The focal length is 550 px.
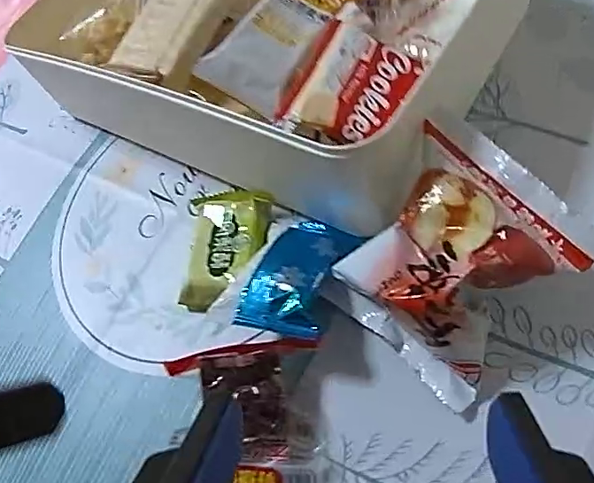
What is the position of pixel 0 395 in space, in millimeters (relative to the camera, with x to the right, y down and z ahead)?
(-84, 41, 131)

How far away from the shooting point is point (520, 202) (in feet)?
0.653

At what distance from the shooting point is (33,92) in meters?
0.428

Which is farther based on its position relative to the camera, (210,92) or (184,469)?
(210,92)

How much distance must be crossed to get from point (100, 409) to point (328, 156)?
0.180 meters

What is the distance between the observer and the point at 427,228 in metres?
0.204

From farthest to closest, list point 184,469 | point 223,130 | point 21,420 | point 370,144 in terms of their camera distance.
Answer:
point 223,130
point 370,144
point 21,420
point 184,469

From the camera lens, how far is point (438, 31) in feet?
1.084

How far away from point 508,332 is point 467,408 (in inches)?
1.60

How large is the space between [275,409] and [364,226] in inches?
3.65

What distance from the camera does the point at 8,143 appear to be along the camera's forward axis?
1.317ft

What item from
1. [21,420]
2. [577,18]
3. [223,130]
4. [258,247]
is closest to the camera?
[21,420]

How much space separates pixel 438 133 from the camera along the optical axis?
0.218 metres

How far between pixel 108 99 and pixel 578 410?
0.294 metres

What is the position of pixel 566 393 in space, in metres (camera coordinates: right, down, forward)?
(0.118, 0.068, 0.213)

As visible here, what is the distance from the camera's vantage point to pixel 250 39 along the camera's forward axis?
0.907 ft

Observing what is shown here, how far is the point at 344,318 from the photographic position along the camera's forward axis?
0.257 m

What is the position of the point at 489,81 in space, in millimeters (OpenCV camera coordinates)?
(114, -98, 304)

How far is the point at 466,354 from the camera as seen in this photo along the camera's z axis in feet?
0.701

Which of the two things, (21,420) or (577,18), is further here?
(577,18)

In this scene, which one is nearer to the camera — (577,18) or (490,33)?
(490,33)

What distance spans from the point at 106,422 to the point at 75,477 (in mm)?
36

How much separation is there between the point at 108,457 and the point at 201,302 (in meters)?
0.095
